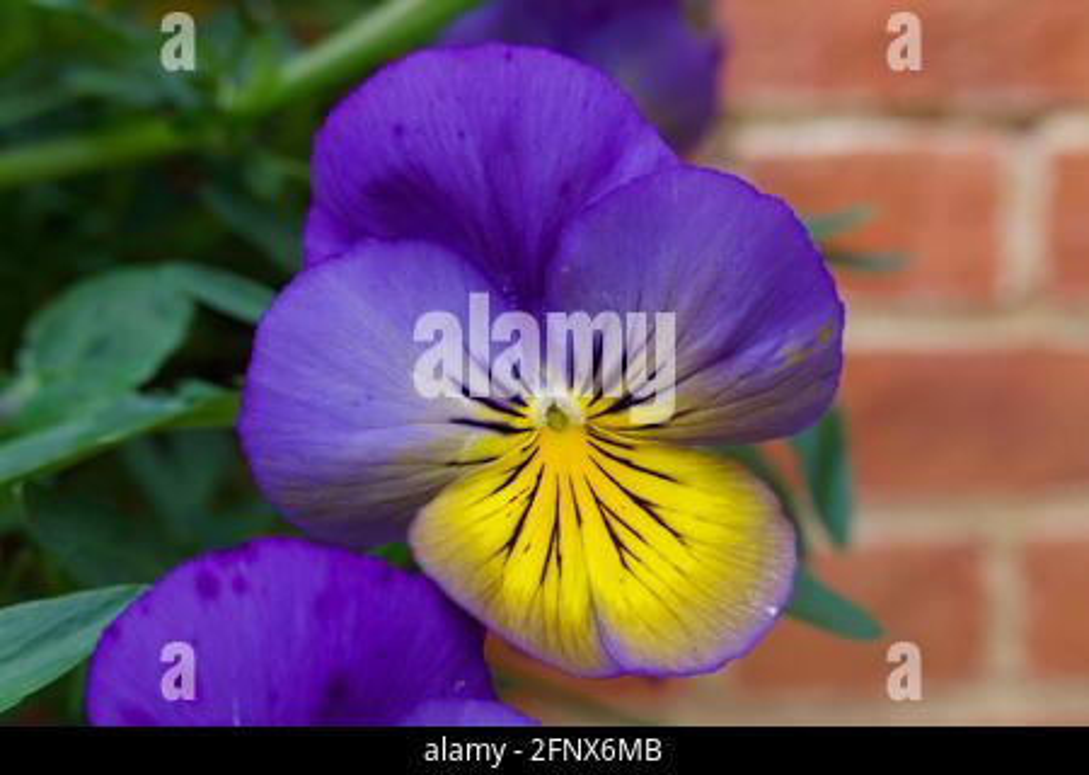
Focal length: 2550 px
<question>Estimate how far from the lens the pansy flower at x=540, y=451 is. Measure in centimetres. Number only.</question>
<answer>22.4</answer>
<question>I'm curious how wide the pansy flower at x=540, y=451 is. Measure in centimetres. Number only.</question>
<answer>5.8</answer>
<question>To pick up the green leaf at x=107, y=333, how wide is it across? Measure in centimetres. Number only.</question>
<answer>1.3</answer>
